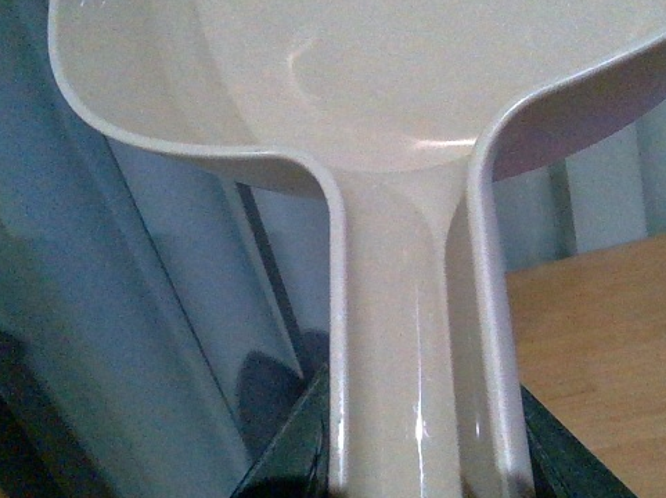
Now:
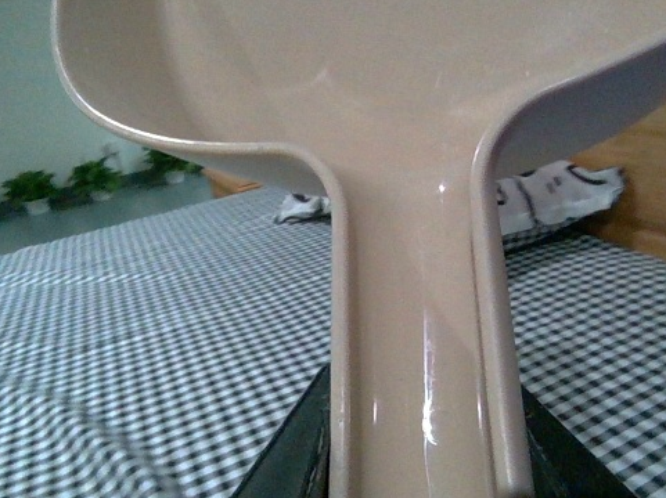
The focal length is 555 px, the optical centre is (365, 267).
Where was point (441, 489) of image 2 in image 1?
moved
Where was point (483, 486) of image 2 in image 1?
moved
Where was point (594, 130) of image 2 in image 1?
on the gripper
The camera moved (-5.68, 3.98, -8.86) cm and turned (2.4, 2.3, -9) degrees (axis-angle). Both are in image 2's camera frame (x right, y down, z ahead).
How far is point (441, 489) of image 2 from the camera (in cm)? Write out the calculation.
Same point in image 1: it moved, so can't triangulate
Depth by eye: about 7.7 cm
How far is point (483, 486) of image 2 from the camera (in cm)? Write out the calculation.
Same point in image 1: it moved, so can't triangulate
Depth by eye: about 7.6 cm
